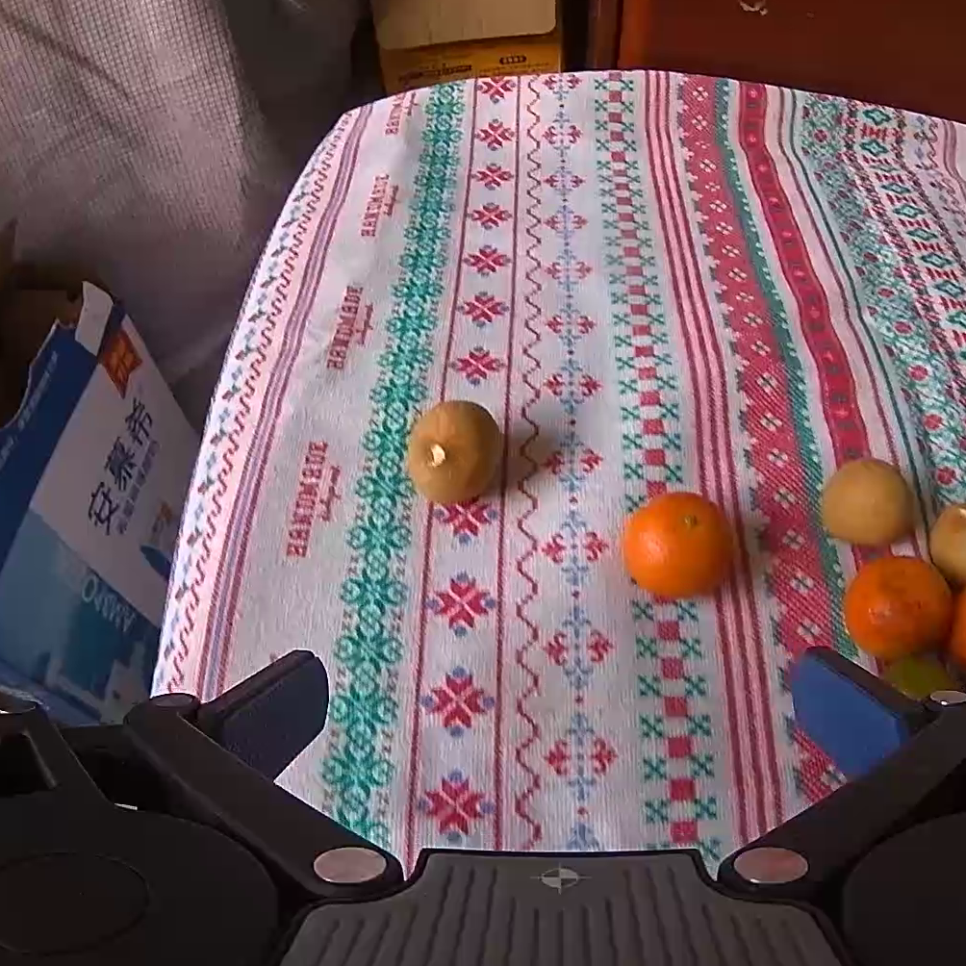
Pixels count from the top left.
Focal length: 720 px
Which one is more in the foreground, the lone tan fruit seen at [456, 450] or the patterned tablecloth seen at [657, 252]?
lone tan fruit
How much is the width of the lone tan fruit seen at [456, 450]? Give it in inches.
1.1
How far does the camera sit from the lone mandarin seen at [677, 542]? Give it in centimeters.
18.8
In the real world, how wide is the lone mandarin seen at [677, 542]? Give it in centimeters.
3.3
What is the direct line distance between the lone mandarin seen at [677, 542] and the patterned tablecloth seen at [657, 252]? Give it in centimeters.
14.5
